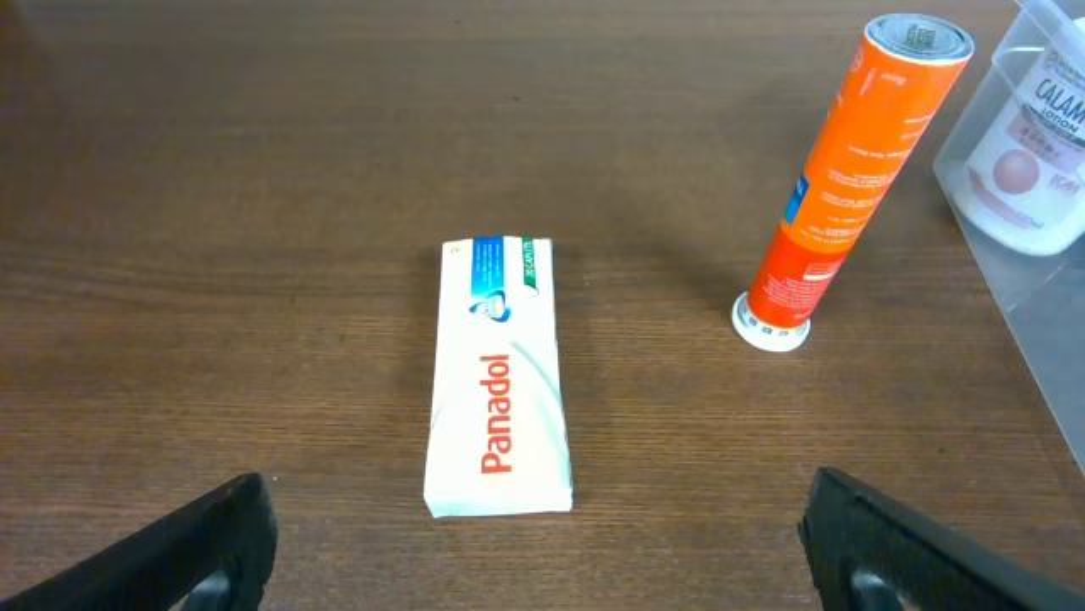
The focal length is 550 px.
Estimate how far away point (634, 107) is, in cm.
37.5
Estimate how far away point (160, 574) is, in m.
0.068
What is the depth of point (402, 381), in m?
0.245
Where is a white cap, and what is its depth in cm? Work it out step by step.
Position in the image: (770, 338)
Edges: (732, 311), (800, 342)
Apparent size = sqrt((800 - 732)**2 + (342 - 311)**2) = 75 px
Physical size ~ 3.3 cm
Distance from the camera = focal length * physical size / apparent size = 550 * 3.3 / 75 = 24.2 cm
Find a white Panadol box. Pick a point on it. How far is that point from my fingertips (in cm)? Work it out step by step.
Where the fingertips would meet: at (538, 501), depth ~ 9.5 cm
White Panadol box: at (499, 472), depth ~ 19.1 cm
Ahead = object depth - fingertip depth = 19.1 - 9.5 = 9.6 cm
Right of the fingertips ~ -1.5 cm
Down from the fingertips ~ 2.4 cm
Straight-line distance = sqrt(ahead**2 + right**2 + down**2) = sqrt(9.6**2 + (-1.5)**2 + 2.4**2) = 10.0 cm
